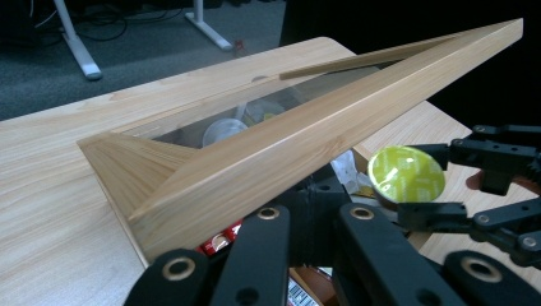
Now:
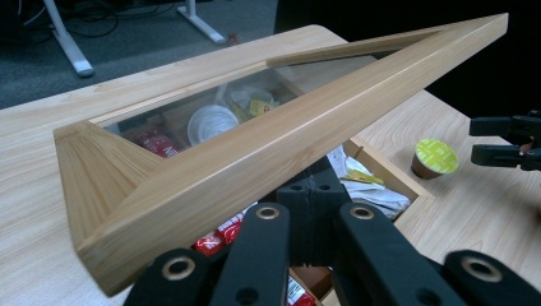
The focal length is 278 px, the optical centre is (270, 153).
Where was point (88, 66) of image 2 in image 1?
[96, 70]
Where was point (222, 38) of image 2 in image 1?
[229, 45]
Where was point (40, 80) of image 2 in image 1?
[48, 82]
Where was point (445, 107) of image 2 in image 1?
[452, 122]
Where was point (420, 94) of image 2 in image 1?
[428, 109]
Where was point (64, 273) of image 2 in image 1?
[81, 281]
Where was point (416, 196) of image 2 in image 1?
hidden
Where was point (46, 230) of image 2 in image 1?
[63, 237]
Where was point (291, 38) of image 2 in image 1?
[301, 50]
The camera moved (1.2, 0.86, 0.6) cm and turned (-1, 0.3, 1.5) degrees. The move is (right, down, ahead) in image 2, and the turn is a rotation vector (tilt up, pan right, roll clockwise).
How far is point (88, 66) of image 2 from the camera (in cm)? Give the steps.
Match in image 1: (96, 70)
Lens distortion: small
Corrected for the turn = (96, 70) rotated by (1, -0.3, -1.5) degrees = (91, 69)
Parallax in x = 91 - 88 = 3 px, too small to triangulate
Depth ~ 129.4 cm
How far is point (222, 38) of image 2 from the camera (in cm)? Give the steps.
Match in image 1: (229, 45)
Lens distortion: small
Corrected for the turn = (229, 45) rotated by (1, -0.3, -1.5) degrees = (224, 40)
Parallax in x = 224 - 222 = 2 px, too small to triangulate
Depth ~ 172.8 cm
